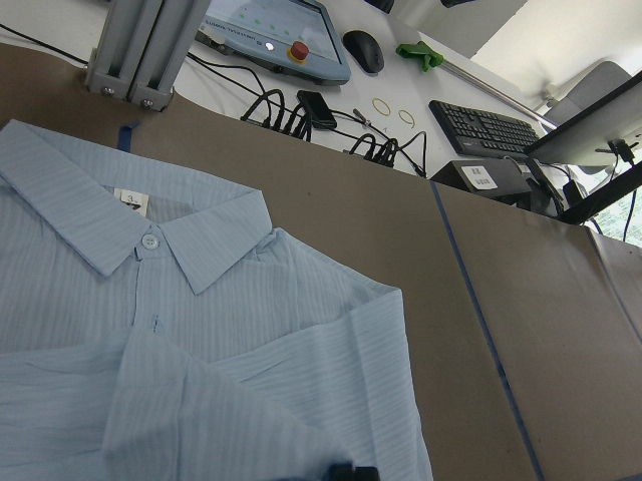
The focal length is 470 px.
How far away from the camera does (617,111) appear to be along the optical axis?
75.6cm

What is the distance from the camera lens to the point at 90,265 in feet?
1.048

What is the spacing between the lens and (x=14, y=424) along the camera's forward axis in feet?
0.823

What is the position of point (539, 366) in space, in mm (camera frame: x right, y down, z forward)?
(259, 147, 555)

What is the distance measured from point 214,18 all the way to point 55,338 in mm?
571

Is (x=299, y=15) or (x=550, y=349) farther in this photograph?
(x=299, y=15)

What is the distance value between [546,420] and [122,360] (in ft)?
1.458

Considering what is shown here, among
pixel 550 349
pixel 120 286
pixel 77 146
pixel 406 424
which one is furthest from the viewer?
pixel 550 349

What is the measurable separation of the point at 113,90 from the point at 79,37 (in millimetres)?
244

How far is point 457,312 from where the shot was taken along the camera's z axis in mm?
524

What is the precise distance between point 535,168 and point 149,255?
0.914 metres

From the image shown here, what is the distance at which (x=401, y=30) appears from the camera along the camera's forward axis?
117.3 centimetres

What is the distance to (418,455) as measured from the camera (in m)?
0.388

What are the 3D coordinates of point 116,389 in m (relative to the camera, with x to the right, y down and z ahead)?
(-0.123, 0.088, 0.281)

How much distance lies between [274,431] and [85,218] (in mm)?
202

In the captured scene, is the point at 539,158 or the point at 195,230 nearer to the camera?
the point at 195,230

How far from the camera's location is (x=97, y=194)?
0.352 meters

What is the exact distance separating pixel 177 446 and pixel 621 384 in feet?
2.049

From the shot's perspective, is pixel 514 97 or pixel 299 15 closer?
pixel 299 15

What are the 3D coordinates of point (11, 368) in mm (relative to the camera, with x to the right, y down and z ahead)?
(-176, 71, 264)

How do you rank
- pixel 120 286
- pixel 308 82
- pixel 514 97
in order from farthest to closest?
pixel 514 97 → pixel 308 82 → pixel 120 286

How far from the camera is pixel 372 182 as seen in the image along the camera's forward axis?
564 mm

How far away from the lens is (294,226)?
451mm
